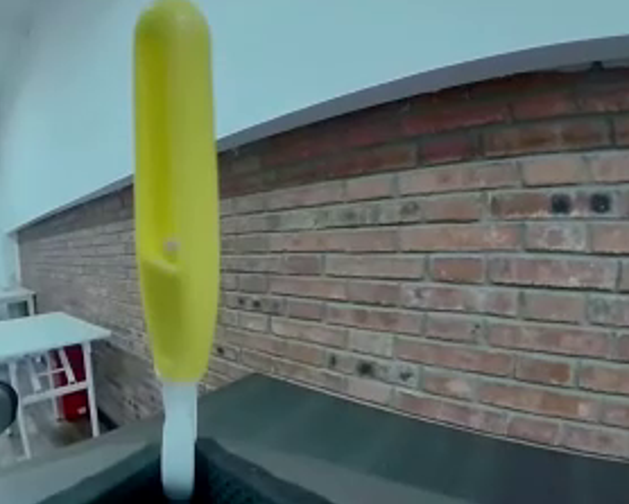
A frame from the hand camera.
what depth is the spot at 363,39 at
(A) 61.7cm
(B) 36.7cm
A
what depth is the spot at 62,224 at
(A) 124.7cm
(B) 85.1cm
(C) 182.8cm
C
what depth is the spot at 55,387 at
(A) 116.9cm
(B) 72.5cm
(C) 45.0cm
A
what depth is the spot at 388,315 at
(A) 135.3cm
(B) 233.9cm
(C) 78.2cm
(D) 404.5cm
C
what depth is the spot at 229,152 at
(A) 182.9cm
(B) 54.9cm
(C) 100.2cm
C
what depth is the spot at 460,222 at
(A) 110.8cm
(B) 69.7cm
B
